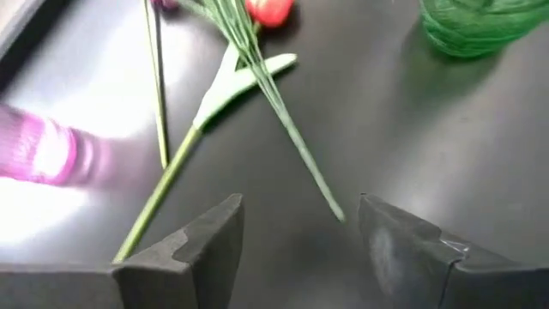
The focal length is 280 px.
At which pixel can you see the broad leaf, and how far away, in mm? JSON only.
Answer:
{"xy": [230, 86], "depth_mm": 222}

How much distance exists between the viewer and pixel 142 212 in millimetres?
232

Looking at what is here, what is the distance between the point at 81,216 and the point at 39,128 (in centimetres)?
8.3

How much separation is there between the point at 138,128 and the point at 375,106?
0.673 ft

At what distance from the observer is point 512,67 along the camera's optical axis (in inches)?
7.34

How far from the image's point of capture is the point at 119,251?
0.23 meters

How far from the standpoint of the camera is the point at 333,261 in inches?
7.41

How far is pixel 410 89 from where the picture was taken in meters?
0.20

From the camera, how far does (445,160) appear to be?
184mm

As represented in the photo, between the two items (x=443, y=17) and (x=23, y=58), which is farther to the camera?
(x=23, y=58)

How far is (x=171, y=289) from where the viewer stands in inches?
1.93

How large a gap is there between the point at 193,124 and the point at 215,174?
1.79 inches

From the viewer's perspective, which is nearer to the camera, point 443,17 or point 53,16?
point 443,17

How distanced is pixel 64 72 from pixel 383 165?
0.33 meters

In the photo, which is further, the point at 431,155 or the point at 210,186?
the point at 210,186

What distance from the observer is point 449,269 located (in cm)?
5.8

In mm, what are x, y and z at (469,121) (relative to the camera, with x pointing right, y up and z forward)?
(130, 24, 186)

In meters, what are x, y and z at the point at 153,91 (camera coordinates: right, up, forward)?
(-0.115, 0.061, 0.258)
